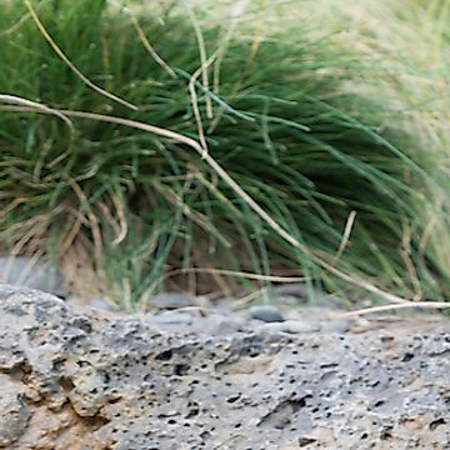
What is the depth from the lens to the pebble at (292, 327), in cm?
570.3
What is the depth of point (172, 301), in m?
5.864
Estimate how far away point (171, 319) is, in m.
5.753
